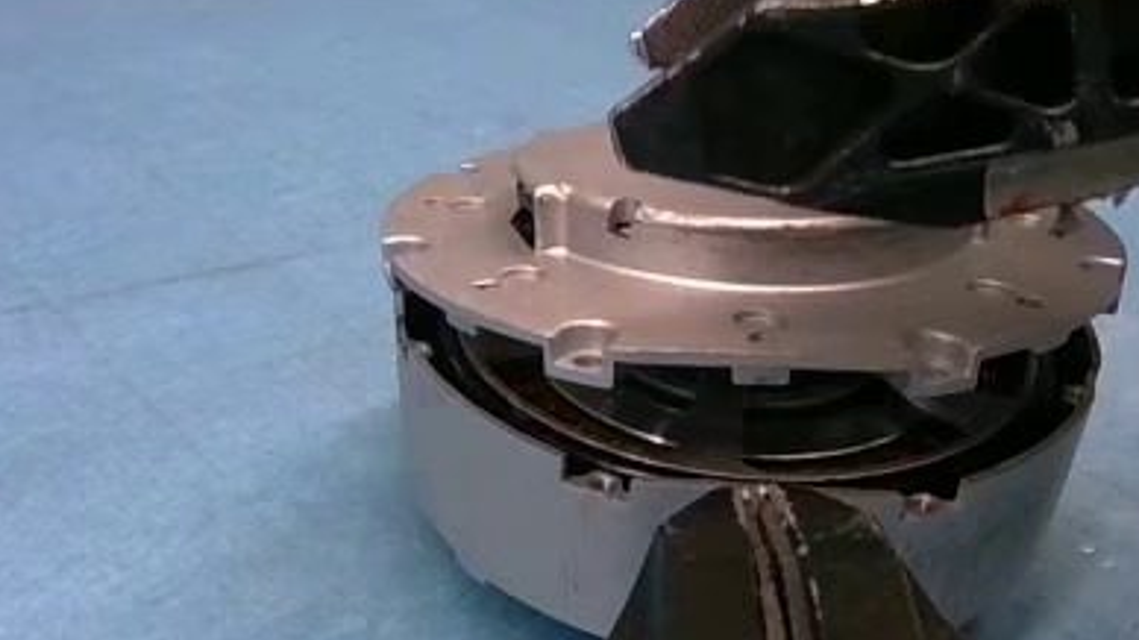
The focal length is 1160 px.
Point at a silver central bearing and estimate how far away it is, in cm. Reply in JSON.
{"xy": [632, 344], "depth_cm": 11.0}
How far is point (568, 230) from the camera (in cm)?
12.3
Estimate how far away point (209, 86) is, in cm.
30.1
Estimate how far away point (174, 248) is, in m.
0.236
